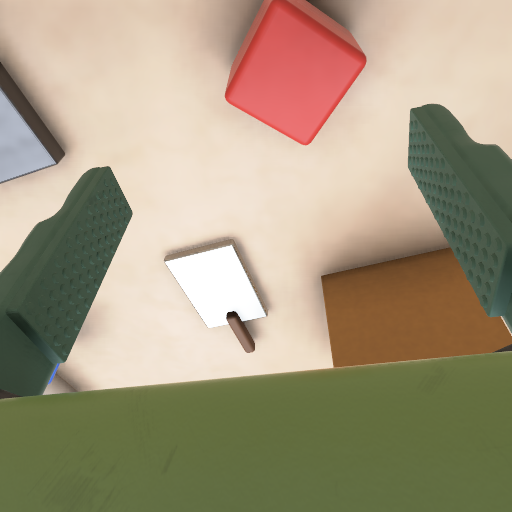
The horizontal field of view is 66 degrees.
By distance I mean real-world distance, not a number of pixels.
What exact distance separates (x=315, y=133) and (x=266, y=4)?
2.39 inches

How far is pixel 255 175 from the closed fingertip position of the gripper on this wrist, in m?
0.130

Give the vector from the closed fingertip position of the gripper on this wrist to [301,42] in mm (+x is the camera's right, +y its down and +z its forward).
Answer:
(19, -60, 28)

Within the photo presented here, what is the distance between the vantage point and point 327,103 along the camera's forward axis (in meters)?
0.188

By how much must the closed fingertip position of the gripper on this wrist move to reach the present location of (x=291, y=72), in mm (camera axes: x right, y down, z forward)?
(16, -51, 36)

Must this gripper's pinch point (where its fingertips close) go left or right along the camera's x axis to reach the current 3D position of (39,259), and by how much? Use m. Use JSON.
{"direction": "left", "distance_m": 0.058}

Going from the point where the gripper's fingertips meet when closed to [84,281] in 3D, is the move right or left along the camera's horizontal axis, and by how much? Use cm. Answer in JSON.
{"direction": "left", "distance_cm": 5.2}

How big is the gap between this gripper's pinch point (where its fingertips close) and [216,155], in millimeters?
127

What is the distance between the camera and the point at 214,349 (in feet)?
1.327

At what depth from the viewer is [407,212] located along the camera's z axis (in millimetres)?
288

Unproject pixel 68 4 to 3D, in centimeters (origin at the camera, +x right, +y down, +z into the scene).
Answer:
(-9.8, -13.2, 20.7)

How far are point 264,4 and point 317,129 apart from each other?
62 mm

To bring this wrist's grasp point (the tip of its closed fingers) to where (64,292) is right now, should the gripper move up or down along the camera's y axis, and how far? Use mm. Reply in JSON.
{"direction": "down", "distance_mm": 42}

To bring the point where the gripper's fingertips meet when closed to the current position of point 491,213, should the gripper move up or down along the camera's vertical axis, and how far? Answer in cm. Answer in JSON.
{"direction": "down", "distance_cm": 2.3}

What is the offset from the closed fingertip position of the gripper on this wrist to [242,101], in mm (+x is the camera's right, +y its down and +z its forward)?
(-7, -41, 46)

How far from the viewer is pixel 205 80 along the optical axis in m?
0.230

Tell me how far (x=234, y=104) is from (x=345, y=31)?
0.223ft

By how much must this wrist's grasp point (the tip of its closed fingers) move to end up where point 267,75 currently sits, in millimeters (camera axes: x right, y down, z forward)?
(5, -50, 37)

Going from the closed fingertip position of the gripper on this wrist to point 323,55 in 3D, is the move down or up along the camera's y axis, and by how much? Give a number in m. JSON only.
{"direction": "up", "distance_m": 0.056}

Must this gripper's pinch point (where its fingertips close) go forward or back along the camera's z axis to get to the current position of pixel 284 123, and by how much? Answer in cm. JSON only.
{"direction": "forward", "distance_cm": 5.2}
